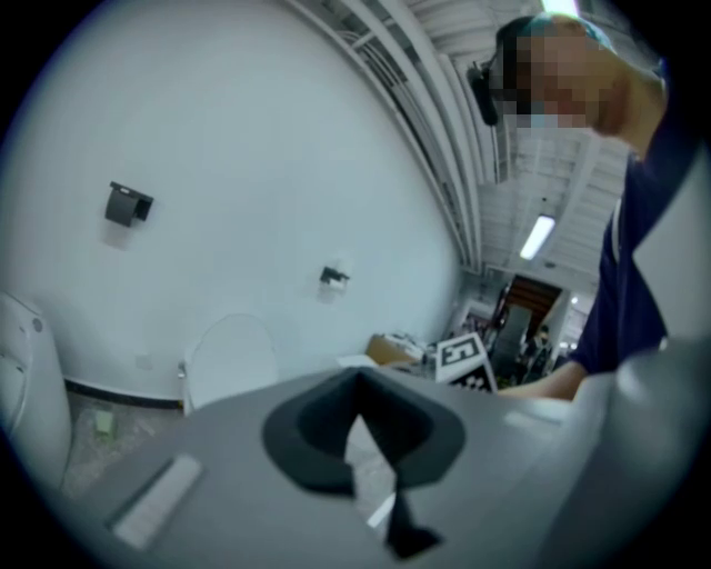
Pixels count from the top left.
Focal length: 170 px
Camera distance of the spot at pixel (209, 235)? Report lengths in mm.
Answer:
575
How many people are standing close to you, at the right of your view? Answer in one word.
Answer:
One
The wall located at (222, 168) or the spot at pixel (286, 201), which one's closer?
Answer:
wall located at (222, 168)
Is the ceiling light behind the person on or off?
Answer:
Switched on
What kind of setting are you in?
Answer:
You are indoors, in a mock bathroom area inside a larger room with an open, beamed ceiling.
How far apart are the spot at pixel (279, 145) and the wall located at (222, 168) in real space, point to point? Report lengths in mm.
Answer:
298
